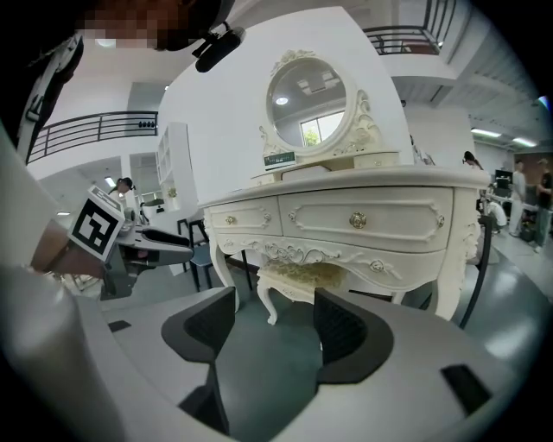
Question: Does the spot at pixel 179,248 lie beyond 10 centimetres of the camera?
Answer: yes

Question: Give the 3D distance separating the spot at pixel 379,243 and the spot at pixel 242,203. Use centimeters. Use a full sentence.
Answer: As the crow flies, the spot at pixel 379,243 to the spot at pixel 242,203 is 39.4 centimetres.

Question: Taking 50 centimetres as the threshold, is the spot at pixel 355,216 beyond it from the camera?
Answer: no

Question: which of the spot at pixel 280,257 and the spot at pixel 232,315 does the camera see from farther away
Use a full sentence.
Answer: Checking the spot at pixel 280,257 against the spot at pixel 232,315, the farther from the camera turns out to be the spot at pixel 280,257.

